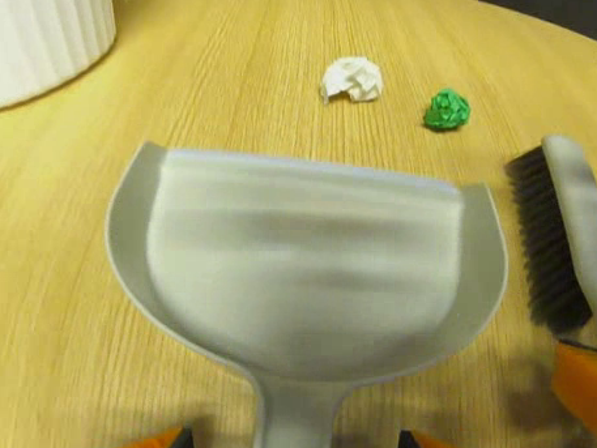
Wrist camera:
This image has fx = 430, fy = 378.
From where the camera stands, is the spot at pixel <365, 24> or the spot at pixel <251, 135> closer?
the spot at pixel <251, 135>

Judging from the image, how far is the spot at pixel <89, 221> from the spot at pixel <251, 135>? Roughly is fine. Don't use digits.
five inches

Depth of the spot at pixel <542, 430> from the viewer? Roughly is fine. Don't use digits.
seven inches

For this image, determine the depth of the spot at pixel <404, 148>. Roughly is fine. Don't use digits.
eleven inches

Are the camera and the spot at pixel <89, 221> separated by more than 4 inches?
yes

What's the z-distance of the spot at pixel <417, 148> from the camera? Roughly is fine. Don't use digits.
eleven inches

